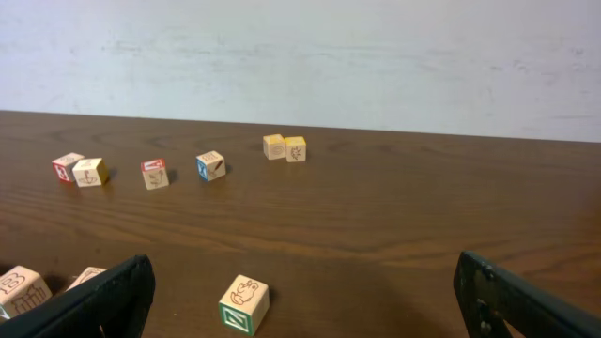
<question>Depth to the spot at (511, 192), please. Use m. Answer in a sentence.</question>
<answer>The z-distance from the camera to the spot at (511, 192) is 0.425 m.</answer>
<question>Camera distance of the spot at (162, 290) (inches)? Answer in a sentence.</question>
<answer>The estimated depth of the spot at (162, 290) from the camera is 11.1 in.</answer>
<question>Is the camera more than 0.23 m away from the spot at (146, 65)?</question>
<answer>yes</answer>
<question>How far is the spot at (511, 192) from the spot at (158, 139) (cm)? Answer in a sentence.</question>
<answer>The spot at (511, 192) and the spot at (158, 139) sit about 57.5 cm from each other.</answer>
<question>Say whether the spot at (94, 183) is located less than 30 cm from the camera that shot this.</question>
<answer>no</answer>
